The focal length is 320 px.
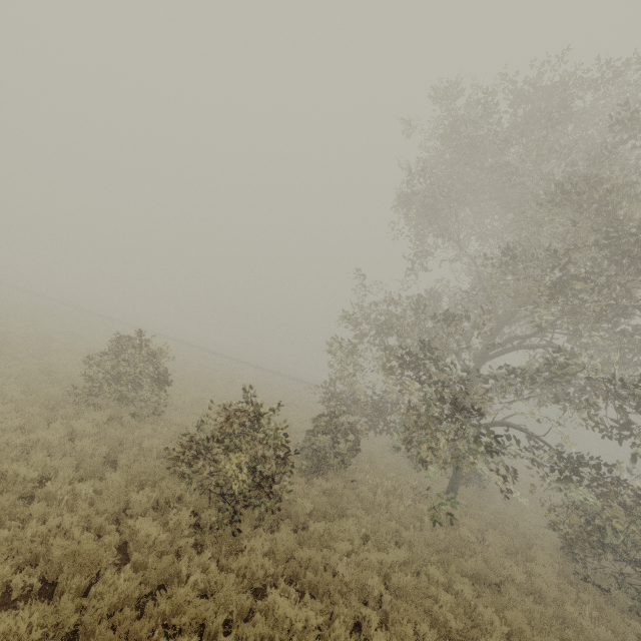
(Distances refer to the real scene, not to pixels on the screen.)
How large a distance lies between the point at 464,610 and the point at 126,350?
12.4 meters

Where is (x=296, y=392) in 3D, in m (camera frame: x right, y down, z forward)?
(-2.34, 7.13, 31.91)

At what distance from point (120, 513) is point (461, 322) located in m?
11.0

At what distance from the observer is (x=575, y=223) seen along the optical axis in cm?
852

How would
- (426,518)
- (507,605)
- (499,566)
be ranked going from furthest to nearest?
(426,518) > (499,566) > (507,605)

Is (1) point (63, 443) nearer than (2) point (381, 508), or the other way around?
(1) point (63, 443)

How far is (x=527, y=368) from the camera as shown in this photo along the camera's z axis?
1038 centimetres

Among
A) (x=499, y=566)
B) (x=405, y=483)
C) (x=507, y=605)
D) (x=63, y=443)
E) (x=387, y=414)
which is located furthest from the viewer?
(x=387, y=414)

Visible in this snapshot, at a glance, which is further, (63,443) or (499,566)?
(499,566)

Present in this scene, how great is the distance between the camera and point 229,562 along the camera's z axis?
6.37m

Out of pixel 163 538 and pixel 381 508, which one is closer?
pixel 163 538

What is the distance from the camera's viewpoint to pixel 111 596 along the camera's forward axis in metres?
4.91

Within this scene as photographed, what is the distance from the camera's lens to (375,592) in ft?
21.6

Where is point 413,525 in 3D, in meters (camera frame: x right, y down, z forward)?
(3.18, 7.02, 10.99)

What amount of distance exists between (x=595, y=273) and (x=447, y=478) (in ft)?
46.5

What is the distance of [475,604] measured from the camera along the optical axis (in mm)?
7832

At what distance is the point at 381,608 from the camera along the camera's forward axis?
22.8 feet

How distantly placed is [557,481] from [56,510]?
13.4 meters

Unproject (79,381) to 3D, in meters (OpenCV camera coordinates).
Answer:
(-9.98, 2.51, 13.27)

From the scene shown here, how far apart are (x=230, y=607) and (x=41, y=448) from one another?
6.39m

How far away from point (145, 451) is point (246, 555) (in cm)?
475

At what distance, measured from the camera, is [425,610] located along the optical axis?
23.3 ft

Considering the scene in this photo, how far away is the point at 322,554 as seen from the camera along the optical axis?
7.10 meters
